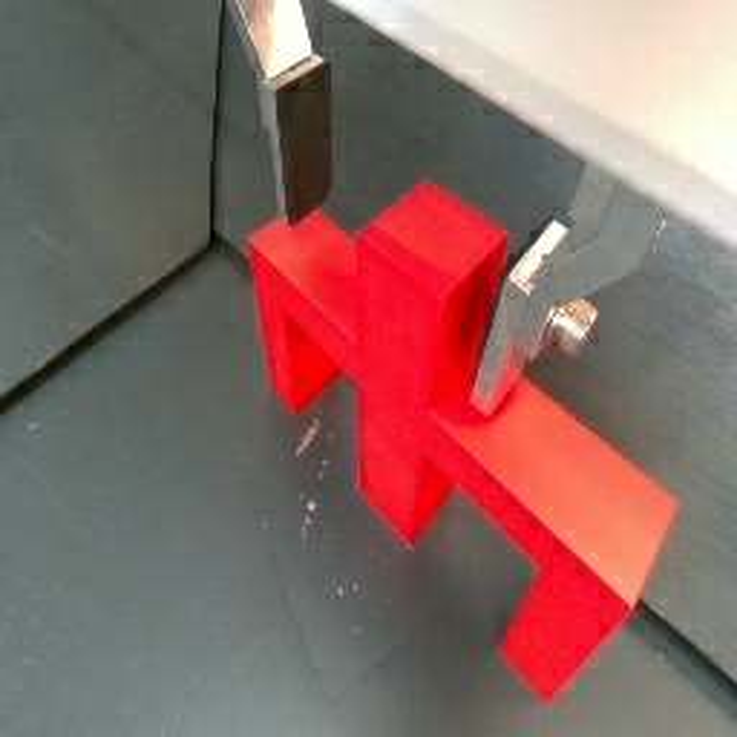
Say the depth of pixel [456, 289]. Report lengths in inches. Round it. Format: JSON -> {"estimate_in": 5}
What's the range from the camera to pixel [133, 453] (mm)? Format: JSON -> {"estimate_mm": 209}
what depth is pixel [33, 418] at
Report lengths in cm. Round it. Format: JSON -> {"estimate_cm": 22}
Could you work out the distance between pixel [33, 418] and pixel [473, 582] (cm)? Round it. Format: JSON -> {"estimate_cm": 21}
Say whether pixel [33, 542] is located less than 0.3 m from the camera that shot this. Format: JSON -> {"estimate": true}
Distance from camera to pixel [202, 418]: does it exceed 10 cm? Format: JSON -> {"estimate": true}
